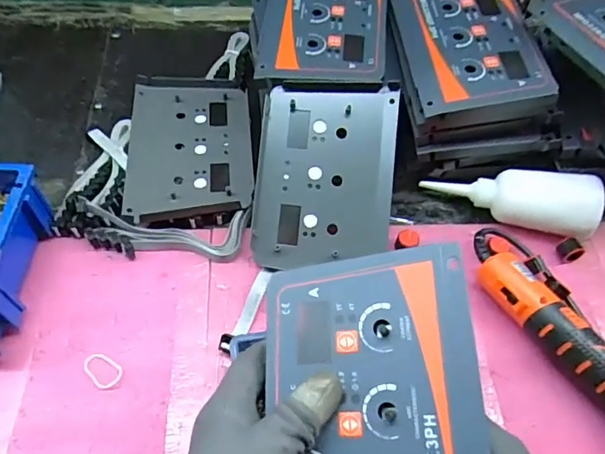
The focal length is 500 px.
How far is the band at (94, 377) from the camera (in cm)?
41.8
